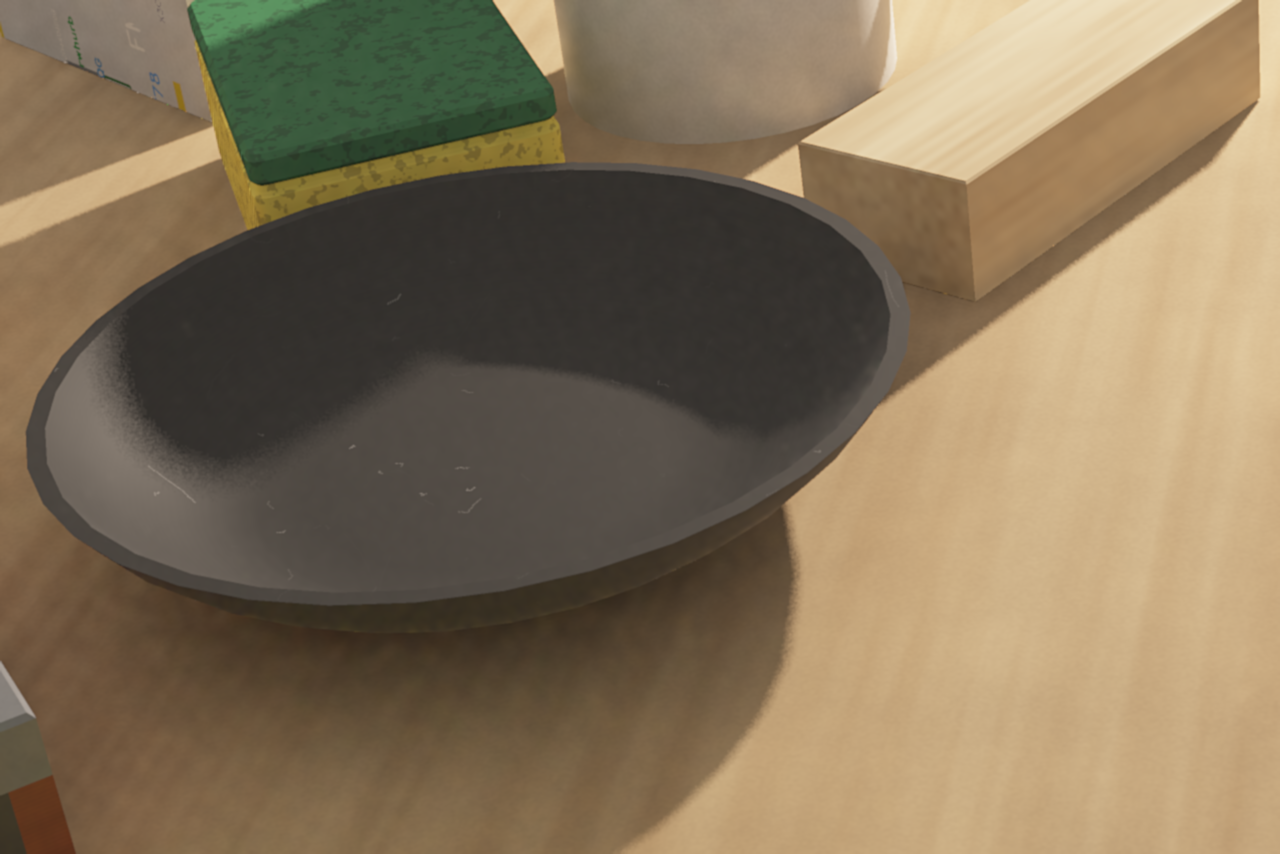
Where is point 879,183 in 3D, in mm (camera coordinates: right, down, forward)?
(41, -42, 467)

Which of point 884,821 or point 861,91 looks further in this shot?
point 861,91

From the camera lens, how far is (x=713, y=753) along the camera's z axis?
0.36m

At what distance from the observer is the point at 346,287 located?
469 millimetres

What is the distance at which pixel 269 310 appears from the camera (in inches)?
18.23

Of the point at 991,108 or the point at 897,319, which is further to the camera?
the point at 991,108

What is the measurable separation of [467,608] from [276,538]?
0.07 meters

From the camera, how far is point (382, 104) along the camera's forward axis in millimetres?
485

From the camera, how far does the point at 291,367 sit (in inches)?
18.04

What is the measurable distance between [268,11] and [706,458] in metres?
0.16

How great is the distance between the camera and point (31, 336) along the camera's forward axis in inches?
19.71

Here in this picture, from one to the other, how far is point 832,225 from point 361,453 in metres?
0.08

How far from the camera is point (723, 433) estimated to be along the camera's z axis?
1.408ft

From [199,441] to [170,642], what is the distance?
0.04m

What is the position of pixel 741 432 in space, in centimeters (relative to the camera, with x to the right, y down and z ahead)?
(1.6, 0.1, 42.7)

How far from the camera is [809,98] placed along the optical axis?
1.752 ft
